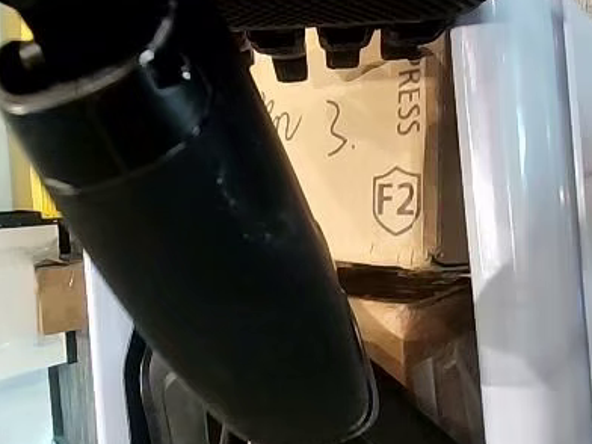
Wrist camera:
- i need the depth for the spot at pixel (257, 197)
Tell me briefly.
- It's about 6.9 cm away.
- I'm wondering how far the spot at pixel (275, 154) is from the spot at pixel (322, 379). Tell me briefly.
- approx 4.5 cm
- What's the distance from my viewpoint to the spot at pixel (275, 183)? Tell me briefly.
- That's 7.1 cm.
- What depth does the camera see the spot at pixel (322, 379) at? Tell me briefly.
- I'd say 9.0 cm.
- Need depth of the spot at pixel (145, 240) from the camera. Tell me briefly.
- I'd estimate 6.3 cm.
- Need depth of the spot at pixel (251, 23) from the camera. Tell me briefly.
- About 8.1 cm from the camera.
- How far into the scene is the spot at pixel (275, 154), counting from the camera? Tell me briefly.
- About 7.2 cm from the camera.
- I'm wondering how far the spot at pixel (145, 240) is from the spot at pixel (257, 197). Tell me briefly.
- Roughly 1.7 cm in a straight line.
